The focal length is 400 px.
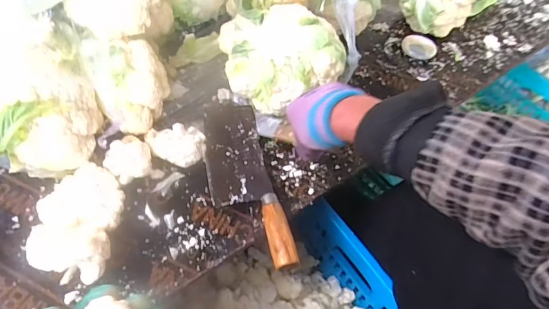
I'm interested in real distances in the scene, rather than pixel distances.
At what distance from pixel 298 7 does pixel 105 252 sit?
1.490ft

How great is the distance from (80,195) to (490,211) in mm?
464

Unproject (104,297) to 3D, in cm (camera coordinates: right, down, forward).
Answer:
(-16.0, 13.4, 37.4)

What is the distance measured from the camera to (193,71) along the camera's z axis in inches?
27.95

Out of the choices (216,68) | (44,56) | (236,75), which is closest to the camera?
(44,56)

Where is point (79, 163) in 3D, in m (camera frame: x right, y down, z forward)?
(-0.251, 0.011, 0.511)

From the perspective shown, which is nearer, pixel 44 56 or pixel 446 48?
pixel 44 56

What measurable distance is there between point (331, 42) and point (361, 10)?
0.207 metres

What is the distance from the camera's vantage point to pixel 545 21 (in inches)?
39.24

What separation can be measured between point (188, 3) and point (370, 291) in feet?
1.971

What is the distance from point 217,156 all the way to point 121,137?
0.454 feet

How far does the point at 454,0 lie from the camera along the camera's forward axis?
80.4 cm

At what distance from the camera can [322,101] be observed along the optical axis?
459 millimetres

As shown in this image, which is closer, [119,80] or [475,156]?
[475,156]

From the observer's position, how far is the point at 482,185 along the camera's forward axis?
0.338 metres

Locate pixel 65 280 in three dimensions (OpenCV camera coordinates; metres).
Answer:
(-0.251, 0.152, 0.478)

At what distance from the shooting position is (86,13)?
21.26 inches

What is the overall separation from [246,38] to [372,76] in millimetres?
292

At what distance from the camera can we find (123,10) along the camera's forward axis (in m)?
0.556

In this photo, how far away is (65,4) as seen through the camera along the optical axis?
0.526 meters

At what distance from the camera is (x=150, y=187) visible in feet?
1.856

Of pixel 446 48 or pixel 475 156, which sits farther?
pixel 446 48

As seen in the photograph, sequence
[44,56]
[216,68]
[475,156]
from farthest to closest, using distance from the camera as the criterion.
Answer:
[216,68]
[44,56]
[475,156]
